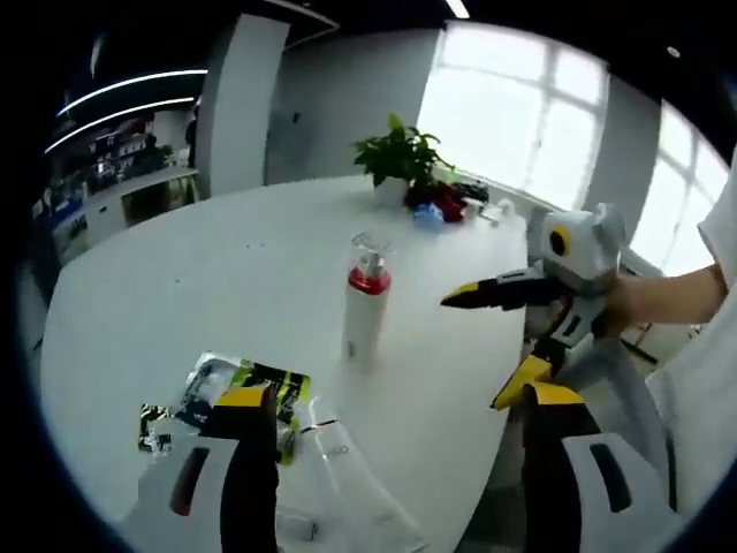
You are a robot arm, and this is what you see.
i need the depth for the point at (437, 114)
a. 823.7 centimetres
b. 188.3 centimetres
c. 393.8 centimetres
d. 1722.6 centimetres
b. 188.3 centimetres
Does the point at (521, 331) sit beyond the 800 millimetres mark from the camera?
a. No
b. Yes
a. No
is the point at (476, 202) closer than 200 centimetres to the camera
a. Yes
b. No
a. Yes
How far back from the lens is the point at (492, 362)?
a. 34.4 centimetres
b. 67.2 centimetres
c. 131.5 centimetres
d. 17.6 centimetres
a. 34.4 centimetres
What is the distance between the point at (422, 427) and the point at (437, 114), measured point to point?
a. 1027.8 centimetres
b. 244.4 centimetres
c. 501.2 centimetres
b. 244.4 centimetres
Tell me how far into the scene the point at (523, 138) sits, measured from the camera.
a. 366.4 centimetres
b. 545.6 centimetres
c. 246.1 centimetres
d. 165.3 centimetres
d. 165.3 centimetres
